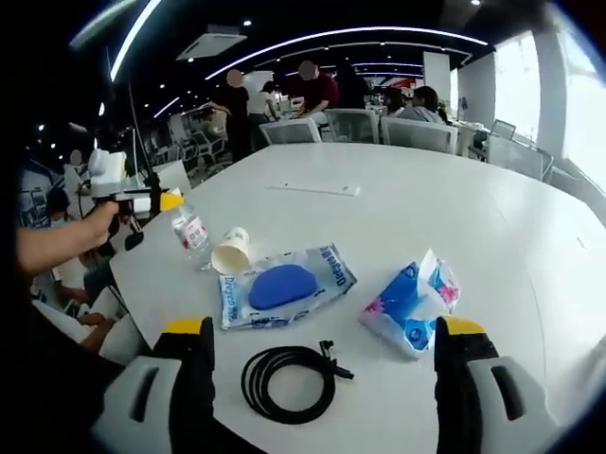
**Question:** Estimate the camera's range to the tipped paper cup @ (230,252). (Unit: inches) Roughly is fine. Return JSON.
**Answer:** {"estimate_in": 14}

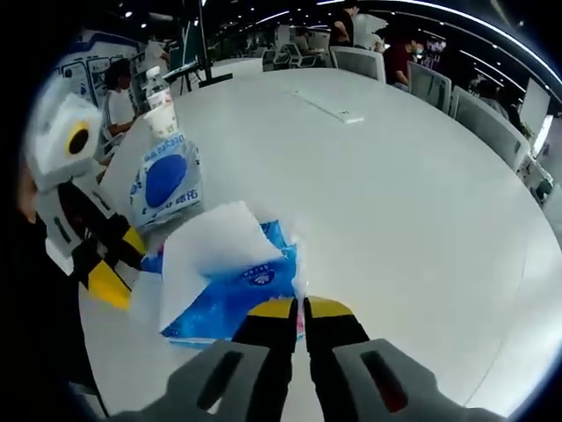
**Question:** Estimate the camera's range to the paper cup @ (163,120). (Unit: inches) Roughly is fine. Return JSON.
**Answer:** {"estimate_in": 10}

